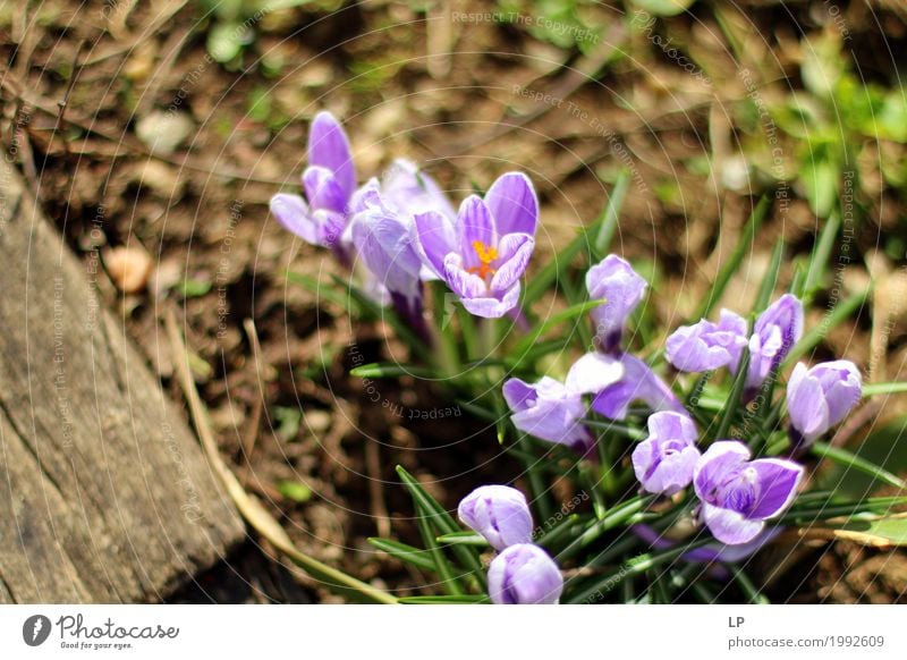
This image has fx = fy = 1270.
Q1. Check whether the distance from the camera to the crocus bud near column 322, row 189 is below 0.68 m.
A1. yes

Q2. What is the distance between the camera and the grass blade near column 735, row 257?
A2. 0.436 m

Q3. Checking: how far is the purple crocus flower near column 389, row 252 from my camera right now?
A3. 0.397 m

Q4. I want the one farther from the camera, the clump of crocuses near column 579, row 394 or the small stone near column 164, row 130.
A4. the small stone

